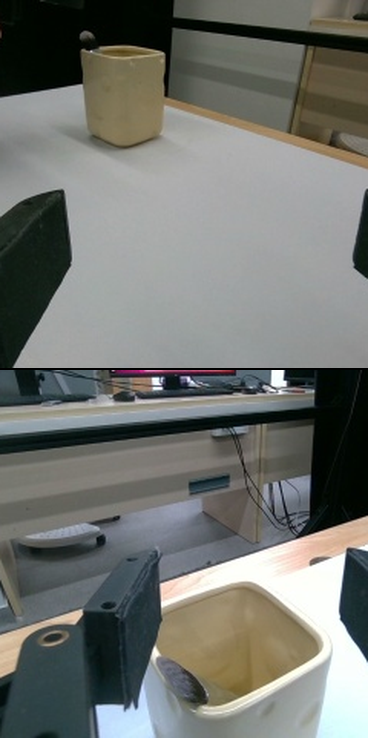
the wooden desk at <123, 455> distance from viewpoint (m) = 1.3
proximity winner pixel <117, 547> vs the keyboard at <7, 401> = keyboard at <7, 401>
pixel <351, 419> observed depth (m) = 1.3
